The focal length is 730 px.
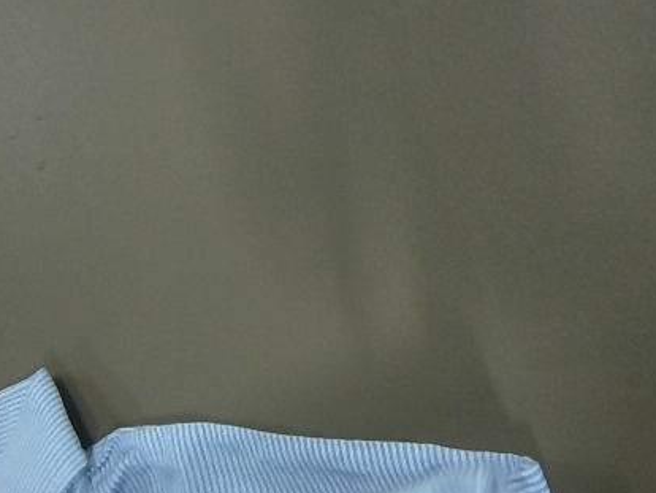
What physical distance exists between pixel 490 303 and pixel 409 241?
0.033 meters

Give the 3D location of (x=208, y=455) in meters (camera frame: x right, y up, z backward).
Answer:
(-0.046, -0.080, -0.281)

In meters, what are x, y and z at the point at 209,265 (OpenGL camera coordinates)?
(-0.045, -0.007, -0.281)

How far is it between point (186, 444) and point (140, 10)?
17.0cm

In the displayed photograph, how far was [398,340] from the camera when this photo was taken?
248 millimetres

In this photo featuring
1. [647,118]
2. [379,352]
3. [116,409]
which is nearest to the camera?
[647,118]

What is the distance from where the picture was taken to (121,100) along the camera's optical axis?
0.971ft

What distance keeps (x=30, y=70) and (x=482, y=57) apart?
0.650 feet

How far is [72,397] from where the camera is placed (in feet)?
1.041

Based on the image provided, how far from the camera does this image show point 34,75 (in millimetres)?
317

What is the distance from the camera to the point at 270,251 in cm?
26.8

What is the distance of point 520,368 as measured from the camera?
0.229 meters

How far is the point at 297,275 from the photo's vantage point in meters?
0.264

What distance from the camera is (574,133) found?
0.218m

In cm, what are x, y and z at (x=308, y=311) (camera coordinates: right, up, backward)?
(-0.7, -2.3, -26.3)

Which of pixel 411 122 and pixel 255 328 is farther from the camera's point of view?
pixel 255 328

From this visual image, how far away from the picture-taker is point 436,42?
23.6 cm

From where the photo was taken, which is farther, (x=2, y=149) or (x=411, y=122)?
(x=2, y=149)

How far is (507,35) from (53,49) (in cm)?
19.3

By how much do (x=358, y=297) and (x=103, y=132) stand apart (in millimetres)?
130

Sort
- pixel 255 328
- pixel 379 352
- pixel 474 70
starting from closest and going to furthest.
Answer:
pixel 474 70 < pixel 379 352 < pixel 255 328

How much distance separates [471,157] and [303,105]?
0.064 metres

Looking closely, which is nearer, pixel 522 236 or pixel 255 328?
pixel 522 236
